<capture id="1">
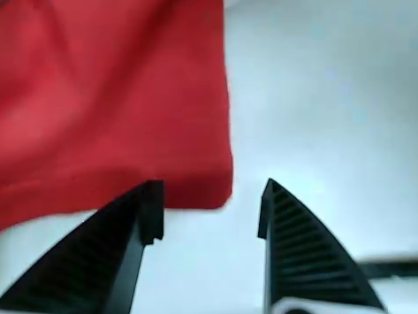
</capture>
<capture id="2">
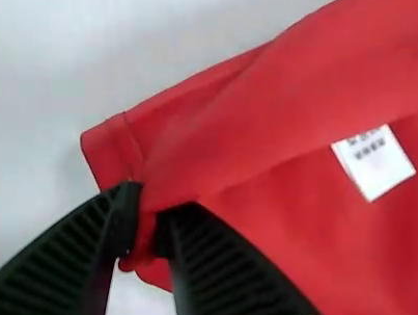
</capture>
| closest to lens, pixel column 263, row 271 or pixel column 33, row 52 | pixel column 263, row 271 |
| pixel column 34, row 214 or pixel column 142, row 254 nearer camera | pixel column 142, row 254 |
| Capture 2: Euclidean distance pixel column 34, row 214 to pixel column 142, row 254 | 7.0 cm |
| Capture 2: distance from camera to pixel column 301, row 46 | 15.1 cm |
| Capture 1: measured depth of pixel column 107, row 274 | 9.3 cm |
